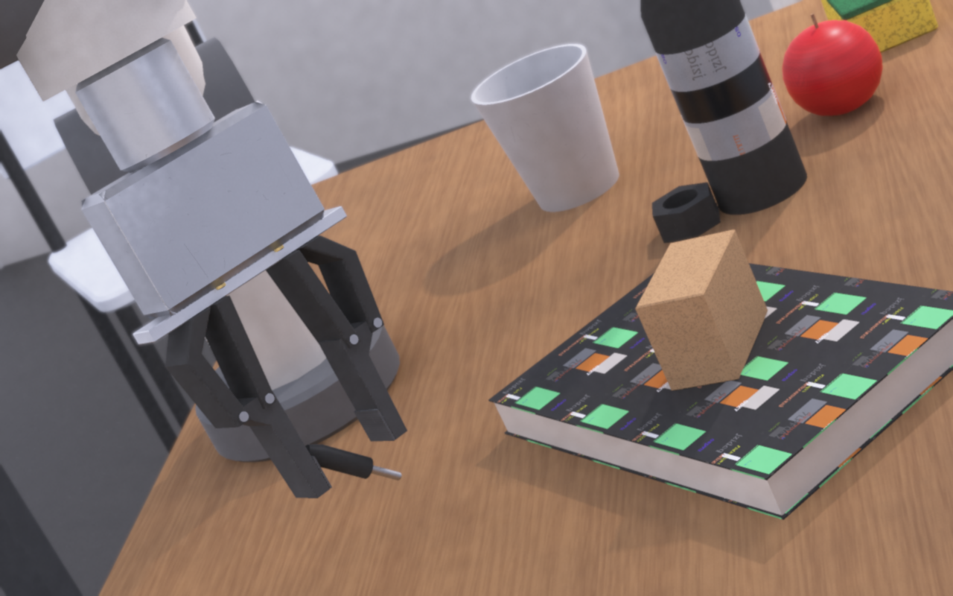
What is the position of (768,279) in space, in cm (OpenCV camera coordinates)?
(16.1, -1.0, 98.3)

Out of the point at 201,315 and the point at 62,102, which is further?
the point at 62,102

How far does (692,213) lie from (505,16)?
3097 mm

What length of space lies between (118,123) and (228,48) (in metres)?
3.710

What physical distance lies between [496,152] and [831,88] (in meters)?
0.343

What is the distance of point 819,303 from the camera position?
3.065ft

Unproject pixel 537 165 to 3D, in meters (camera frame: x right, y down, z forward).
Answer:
(0.042, -0.093, 1.249)

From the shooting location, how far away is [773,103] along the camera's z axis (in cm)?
111.2

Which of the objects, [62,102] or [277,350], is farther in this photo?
[62,102]

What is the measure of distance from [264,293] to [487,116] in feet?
0.790

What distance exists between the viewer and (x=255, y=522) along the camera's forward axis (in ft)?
3.418

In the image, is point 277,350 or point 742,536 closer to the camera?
point 742,536

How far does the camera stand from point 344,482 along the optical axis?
103.9 centimetres

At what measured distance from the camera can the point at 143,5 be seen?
2.486ft

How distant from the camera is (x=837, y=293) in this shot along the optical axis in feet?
3.068

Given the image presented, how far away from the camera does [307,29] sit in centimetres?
432.7

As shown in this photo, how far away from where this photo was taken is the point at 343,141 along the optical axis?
4.459m
